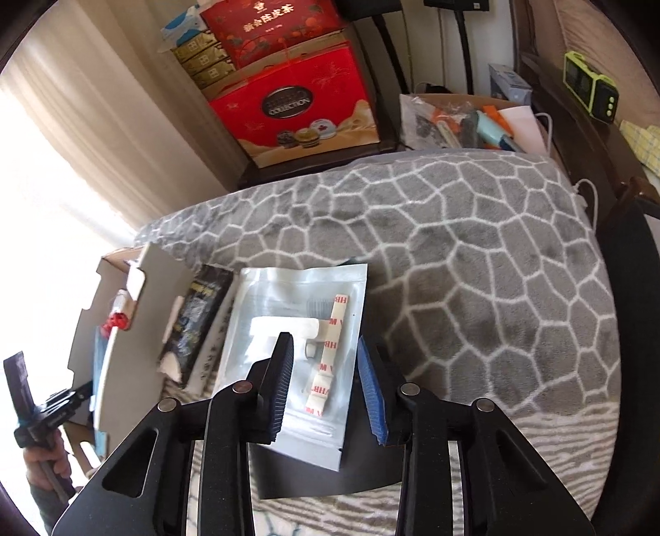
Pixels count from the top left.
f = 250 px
the patterned blanket at [474, 263] camera distance: 14 cm.
the surface at [144, 204] camera distance: 38 cm.
the surface at [423, 307] camera distance: 14 cm.
the surface at [439, 108] camera distance: 45 cm.
the surface at [354, 455] camera distance: 11 cm.
